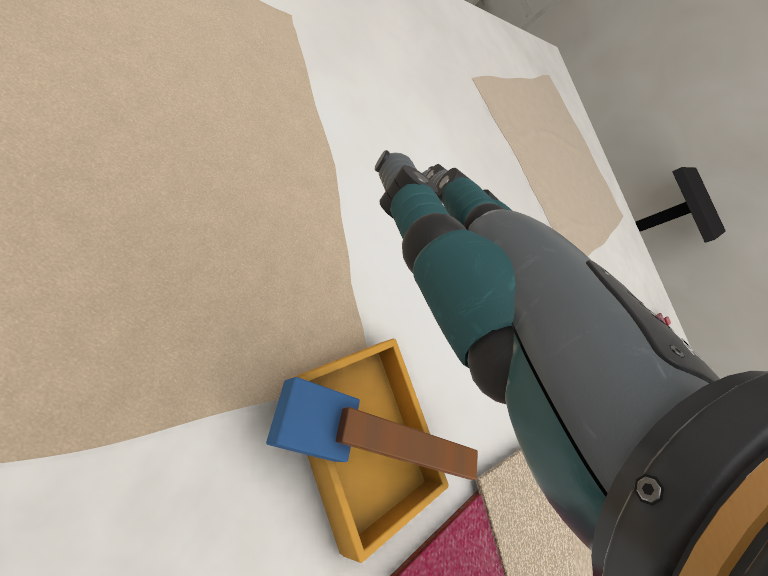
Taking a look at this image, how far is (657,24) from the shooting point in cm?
213.7

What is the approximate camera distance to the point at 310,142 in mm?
478

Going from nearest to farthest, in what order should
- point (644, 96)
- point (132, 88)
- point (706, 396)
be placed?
point (706, 396)
point (132, 88)
point (644, 96)

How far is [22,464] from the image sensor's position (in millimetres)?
248

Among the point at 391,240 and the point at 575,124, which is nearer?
the point at 391,240

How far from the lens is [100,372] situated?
28.5 centimetres

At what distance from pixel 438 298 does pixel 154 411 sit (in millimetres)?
280

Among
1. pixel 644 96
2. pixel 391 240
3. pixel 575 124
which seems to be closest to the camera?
pixel 391 240

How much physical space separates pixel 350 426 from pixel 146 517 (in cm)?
15.3

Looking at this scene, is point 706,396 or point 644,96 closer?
point 706,396

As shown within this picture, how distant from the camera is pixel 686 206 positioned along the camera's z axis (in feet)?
6.368

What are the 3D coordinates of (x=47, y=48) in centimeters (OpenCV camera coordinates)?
(-27.9, -19.8, 32.8)

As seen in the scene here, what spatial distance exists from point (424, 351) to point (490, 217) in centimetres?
37.6

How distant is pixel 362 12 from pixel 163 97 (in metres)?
0.402

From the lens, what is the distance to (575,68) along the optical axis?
8.065ft

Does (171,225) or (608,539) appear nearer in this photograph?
(608,539)

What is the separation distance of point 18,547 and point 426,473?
0.322 meters

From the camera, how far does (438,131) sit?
66.4cm

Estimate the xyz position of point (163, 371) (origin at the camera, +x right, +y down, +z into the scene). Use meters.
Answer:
(-0.172, 0.065, 0.310)

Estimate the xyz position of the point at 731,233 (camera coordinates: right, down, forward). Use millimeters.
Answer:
(1834, -288, 2091)

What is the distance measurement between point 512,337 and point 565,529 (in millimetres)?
572

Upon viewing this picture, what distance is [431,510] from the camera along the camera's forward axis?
1.393ft

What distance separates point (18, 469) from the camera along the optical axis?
9.68 inches
